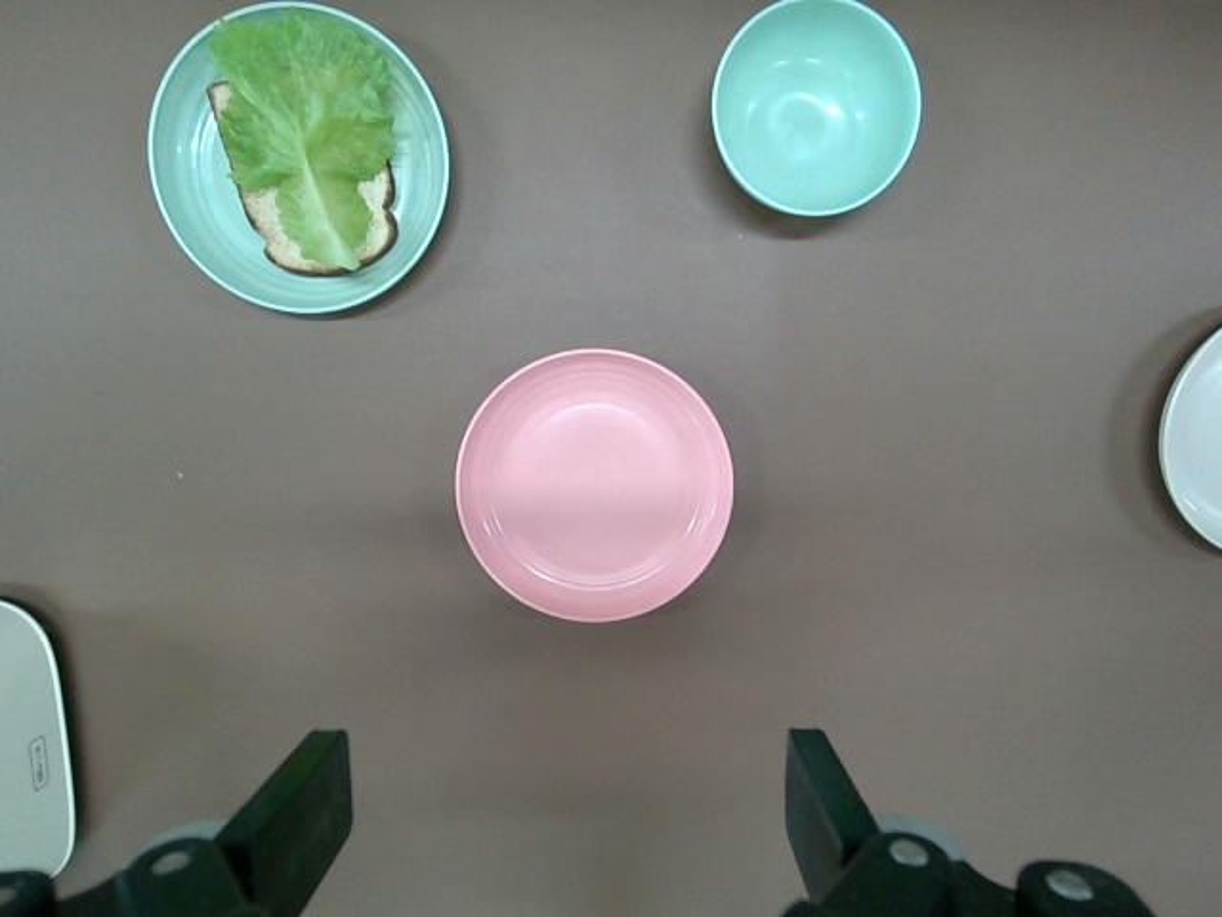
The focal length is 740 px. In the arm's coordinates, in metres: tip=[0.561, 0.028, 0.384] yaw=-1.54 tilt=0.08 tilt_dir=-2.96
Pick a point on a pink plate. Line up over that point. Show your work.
Pink plate: pixel (596, 476)
Going straight down, the gripper lands at: (596, 460)
Error right in the image ≈ 0.000 m
Error up in the image ≈ -0.012 m
Image right, in the arm's axes = (cos(yaw), sin(yaw)) = (cos(-1.54), sin(-1.54)) = (0.031, -1.000)
Image up, in the arm's axes = (-sin(yaw), cos(yaw)) = (1.000, 0.031)
Move = error right × image right + error up × image up = 0.000 × (0.031, -1.000) + (-0.012) × (1.000, 0.031) = (-0.012, 0.000) m
Goal = tip + move = (0.561, 0.028) + (-0.012, 0.000) = (0.549, 0.028) m
Length of the move = √((-0.012)² + 0.000²) = 0.012 m
Lined up already (within 0.02 m)? 0.012 < 0.02, so yes
